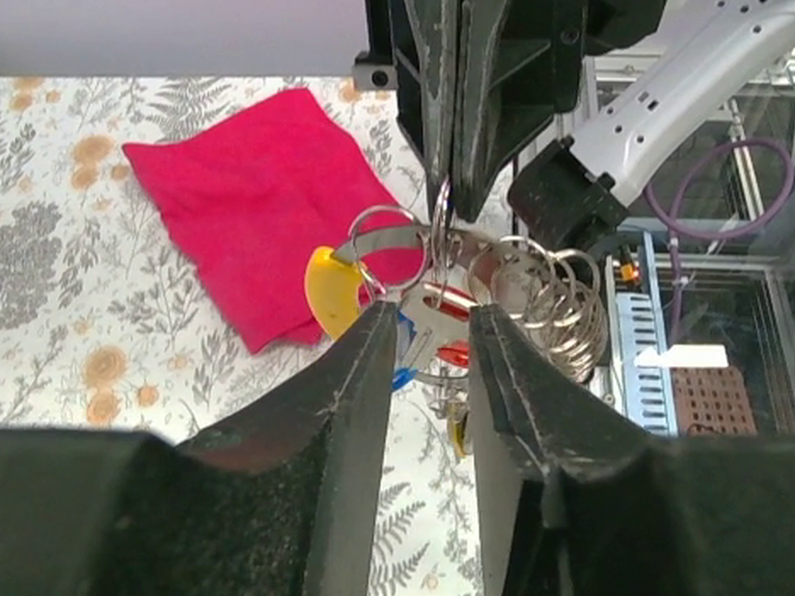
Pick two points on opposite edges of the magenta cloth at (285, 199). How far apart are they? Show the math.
Actual span ≈ 20.0 cm
Endpoints: (193, 260), (360, 151)
Span in pixels = √((360 - 193)² + (260 - 151)²) = 199 px
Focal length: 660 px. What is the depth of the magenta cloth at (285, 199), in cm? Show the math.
Depth = focal length × actual span / span in pixels = 660 × 20.0 / 199 = 66.3 cm
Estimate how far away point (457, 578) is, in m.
0.483
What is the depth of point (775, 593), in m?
0.029
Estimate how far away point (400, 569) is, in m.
0.489
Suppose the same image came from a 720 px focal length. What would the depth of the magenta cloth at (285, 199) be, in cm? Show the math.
Depth = focal length × actual span / span in pixels = 720 × 20.0 / 199 = 72.4 cm
